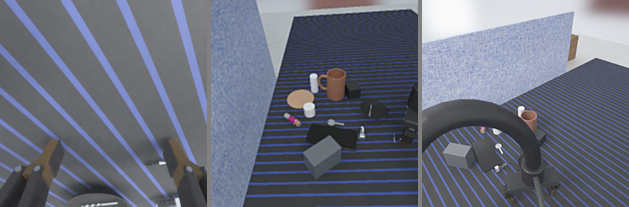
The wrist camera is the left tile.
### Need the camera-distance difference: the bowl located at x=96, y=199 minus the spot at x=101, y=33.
The bowl located at x=96, y=199 sits 11.4 centimetres further back.

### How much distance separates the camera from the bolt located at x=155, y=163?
15.5 centimetres.

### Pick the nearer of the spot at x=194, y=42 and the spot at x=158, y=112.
The spot at x=194, y=42 is in front.

